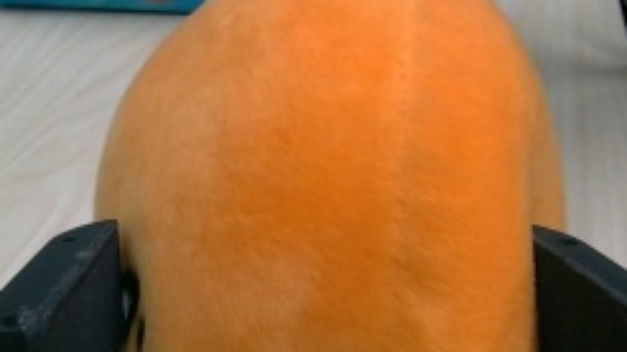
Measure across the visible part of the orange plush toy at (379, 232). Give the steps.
Real size ≈ 6.1 cm
Endpoints: (123, 232), (528, 232)
Size in pixels = 528 − 123 = 405 px
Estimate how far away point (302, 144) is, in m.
0.073
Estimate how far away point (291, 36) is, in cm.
8.0
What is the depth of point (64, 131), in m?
0.240
